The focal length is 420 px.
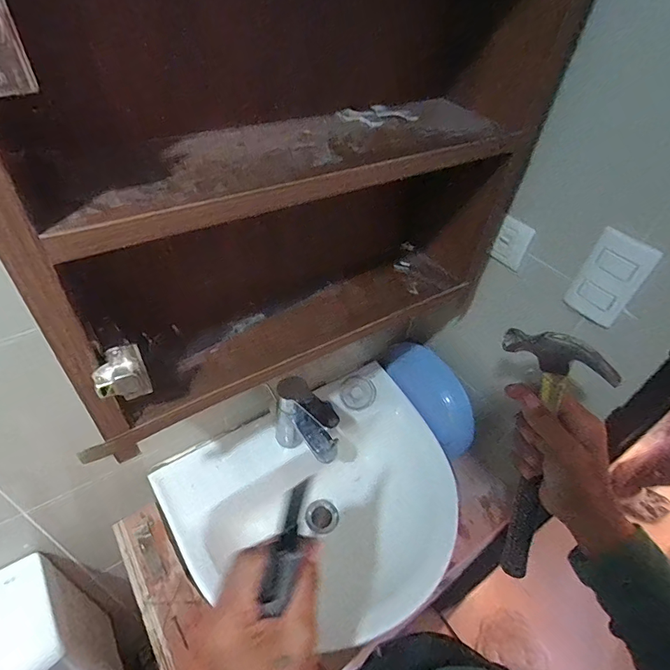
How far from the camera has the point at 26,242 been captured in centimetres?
24.6

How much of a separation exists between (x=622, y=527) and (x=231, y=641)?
34.1cm

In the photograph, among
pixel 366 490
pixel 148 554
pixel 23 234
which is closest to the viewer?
pixel 23 234

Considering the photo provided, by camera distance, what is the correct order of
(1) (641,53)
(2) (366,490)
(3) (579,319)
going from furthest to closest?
1. (2) (366,490)
2. (3) (579,319)
3. (1) (641,53)

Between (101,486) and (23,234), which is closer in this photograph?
(23,234)

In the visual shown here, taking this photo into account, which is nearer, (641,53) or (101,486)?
(641,53)

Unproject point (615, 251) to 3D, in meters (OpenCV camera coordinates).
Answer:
(0.320, -0.095, 0.477)

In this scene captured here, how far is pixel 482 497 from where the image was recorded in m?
0.771

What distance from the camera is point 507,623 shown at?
1.175 m

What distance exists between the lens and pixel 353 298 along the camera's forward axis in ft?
1.898

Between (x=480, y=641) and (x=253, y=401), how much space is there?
39.15 inches

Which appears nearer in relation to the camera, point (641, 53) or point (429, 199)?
point (641, 53)

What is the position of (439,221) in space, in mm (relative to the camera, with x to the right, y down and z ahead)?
(157, -169, 624)

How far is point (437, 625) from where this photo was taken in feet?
3.819

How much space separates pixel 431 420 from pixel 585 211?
42.8 cm

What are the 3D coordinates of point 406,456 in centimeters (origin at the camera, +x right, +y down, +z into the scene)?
(13.6, 23.3, 79.7)

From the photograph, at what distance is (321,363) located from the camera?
0.853 metres

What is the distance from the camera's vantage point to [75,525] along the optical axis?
781 mm

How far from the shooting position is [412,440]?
2.625 feet

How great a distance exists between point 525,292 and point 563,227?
0.161m

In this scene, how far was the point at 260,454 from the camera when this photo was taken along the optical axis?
2.403 ft

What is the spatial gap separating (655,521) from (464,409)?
1095 millimetres

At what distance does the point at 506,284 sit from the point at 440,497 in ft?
1.256
